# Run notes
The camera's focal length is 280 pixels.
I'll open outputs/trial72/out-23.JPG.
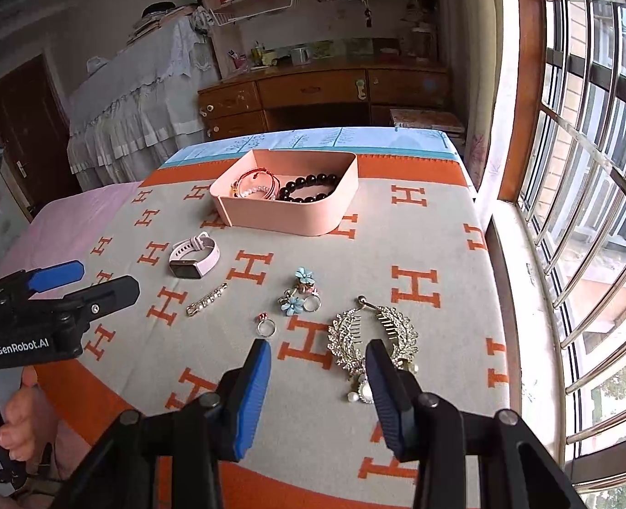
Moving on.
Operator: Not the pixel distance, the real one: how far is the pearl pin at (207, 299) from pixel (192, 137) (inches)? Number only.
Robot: 55.0
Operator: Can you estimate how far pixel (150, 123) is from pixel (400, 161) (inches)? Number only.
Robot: 58.0
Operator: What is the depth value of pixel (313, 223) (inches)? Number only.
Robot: 12.0
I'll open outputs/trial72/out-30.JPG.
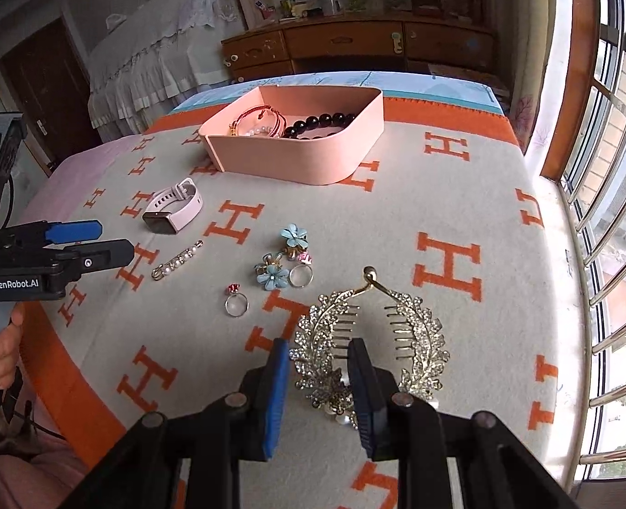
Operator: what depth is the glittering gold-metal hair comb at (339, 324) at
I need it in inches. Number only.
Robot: 5.6
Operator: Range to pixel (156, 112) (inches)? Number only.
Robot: 53.1
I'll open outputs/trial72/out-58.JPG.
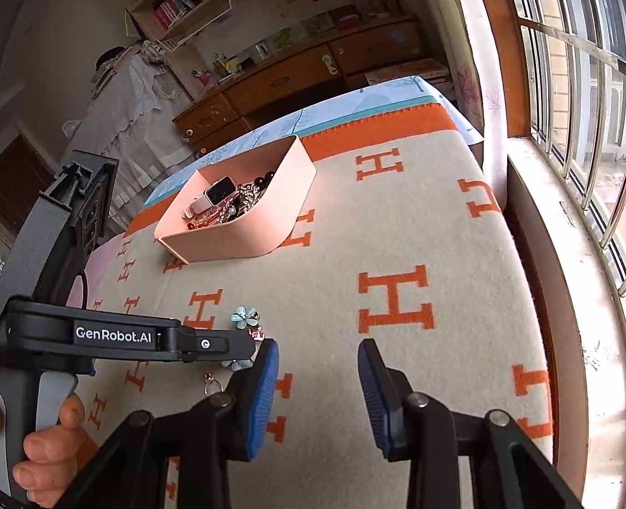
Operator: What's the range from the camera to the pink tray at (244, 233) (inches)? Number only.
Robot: 9.0
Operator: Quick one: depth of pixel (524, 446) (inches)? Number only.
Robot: 1.8
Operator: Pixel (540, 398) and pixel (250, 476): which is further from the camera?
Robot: pixel (250, 476)
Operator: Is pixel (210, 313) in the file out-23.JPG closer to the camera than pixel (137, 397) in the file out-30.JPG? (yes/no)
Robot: no
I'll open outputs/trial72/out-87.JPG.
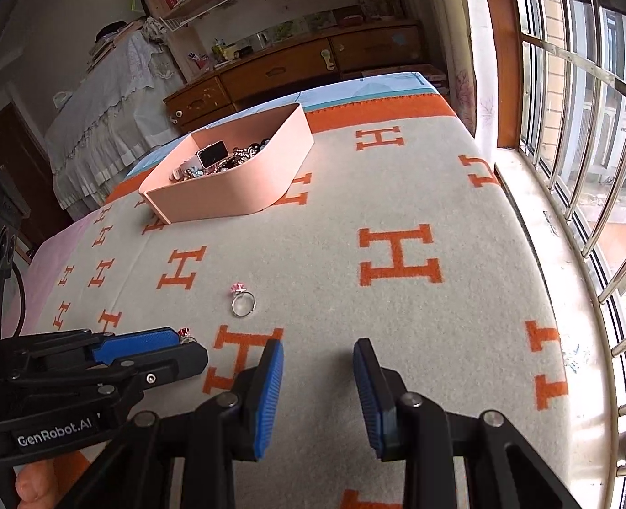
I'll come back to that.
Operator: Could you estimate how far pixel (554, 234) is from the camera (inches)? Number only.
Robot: 19.1
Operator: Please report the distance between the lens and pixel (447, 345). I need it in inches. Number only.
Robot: 4.5
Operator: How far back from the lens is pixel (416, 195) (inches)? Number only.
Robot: 7.3
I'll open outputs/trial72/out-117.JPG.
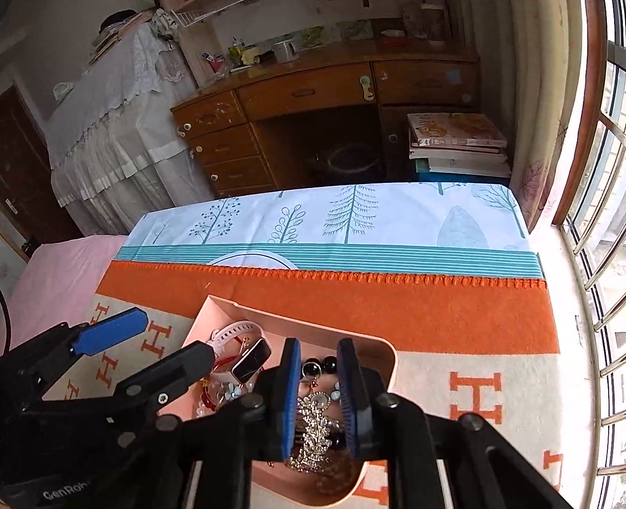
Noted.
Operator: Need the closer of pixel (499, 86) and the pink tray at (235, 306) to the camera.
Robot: pink tray at (235, 306)
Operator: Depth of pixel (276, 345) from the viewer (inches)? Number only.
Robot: 9.8
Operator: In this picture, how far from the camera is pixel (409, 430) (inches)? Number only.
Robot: 2.4
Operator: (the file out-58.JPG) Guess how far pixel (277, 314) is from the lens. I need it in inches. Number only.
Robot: 7.9
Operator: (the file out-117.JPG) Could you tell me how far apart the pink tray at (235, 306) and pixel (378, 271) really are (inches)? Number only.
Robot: 5.6
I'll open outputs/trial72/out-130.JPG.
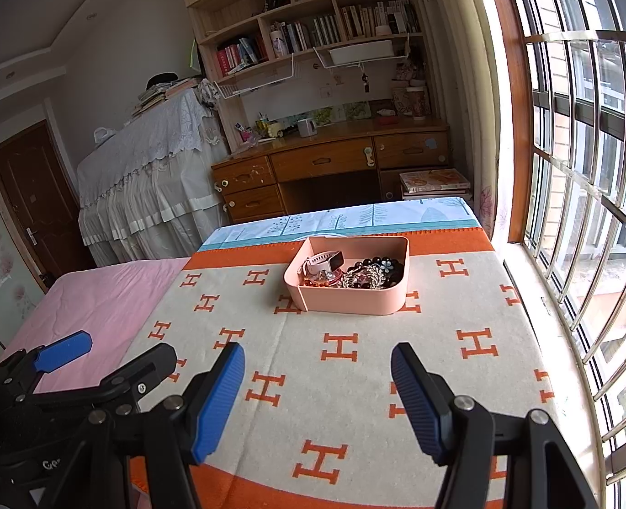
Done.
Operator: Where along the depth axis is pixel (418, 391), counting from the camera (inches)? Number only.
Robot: 3.1
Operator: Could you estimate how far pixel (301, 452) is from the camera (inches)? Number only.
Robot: 9.2
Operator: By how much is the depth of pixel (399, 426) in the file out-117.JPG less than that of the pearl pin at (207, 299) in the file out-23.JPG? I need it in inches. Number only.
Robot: 8.3
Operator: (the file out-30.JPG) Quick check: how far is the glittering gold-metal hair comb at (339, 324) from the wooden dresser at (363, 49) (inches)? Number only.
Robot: 44.6
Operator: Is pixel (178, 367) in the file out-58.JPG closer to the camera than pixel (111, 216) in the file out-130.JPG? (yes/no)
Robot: yes
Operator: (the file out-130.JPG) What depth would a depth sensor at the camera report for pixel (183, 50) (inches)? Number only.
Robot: 51.5
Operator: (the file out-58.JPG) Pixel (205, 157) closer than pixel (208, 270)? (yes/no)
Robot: no
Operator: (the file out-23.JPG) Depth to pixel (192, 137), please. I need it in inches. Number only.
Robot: 53.0
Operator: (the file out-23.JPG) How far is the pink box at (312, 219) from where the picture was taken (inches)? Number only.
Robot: 11.9
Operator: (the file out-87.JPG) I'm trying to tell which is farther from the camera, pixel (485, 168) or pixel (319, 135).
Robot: pixel (319, 135)
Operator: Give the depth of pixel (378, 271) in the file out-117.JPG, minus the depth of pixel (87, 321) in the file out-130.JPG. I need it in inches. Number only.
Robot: -20.7
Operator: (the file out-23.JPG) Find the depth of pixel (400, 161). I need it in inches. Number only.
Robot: 16.3
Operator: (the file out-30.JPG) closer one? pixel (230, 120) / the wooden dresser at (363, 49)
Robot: pixel (230, 120)
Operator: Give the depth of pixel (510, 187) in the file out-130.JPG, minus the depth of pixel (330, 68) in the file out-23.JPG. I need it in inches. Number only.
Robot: -11.5
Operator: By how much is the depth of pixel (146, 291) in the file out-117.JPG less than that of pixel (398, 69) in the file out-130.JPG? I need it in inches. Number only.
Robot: 36.4
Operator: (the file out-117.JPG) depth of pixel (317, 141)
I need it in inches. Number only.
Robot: 48.0
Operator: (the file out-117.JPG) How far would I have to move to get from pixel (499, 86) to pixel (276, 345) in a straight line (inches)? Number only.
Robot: 34.4
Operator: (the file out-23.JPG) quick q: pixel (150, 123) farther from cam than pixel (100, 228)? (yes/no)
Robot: yes
